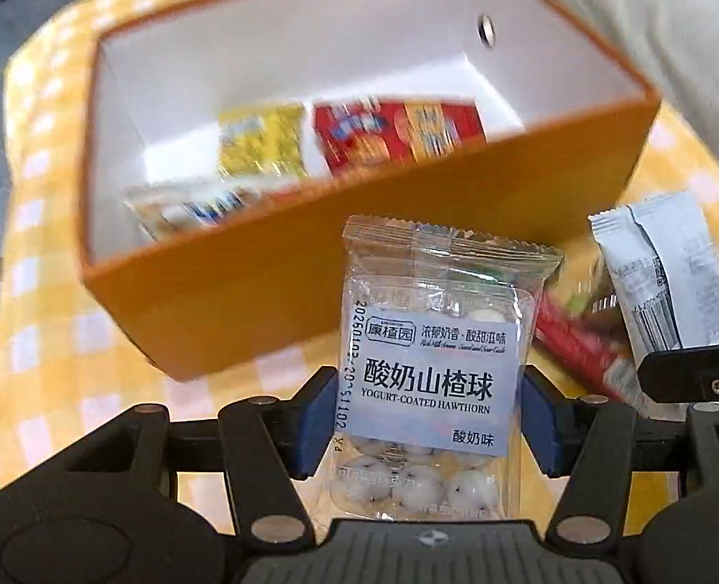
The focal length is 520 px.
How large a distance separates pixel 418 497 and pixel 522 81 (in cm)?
31.8

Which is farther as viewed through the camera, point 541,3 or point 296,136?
point 296,136

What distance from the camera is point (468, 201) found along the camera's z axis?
236mm

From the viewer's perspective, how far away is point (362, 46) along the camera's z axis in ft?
1.24

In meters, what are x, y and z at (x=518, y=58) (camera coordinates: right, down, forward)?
(0.114, -0.172, 0.343)

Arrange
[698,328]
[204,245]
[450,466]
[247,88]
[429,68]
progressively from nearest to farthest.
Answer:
[450,466], [698,328], [204,245], [247,88], [429,68]

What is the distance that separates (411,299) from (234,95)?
0.29 m

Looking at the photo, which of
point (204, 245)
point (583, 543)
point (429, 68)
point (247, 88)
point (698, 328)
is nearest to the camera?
point (583, 543)

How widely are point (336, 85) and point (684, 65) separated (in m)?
0.44

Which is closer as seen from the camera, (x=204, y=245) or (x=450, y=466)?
(x=450, y=466)

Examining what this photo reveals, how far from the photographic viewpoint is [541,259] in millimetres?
151

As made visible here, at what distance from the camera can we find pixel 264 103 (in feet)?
1.28

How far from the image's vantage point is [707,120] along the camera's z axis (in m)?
0.49

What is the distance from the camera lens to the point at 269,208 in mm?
196

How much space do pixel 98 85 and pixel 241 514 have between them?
0.30 metres

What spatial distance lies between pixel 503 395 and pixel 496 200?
5.03 inches

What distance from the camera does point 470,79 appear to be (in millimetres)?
403

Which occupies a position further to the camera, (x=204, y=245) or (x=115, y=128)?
(x=115, y=128)

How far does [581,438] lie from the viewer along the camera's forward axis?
9.7cm

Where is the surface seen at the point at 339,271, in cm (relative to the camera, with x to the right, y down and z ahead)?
(-1.0, -0.9, 24.6)

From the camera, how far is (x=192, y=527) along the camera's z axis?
62 mm

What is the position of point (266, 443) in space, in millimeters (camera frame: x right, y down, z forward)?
(-17, 27, 90)

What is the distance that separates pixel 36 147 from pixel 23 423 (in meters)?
0.26
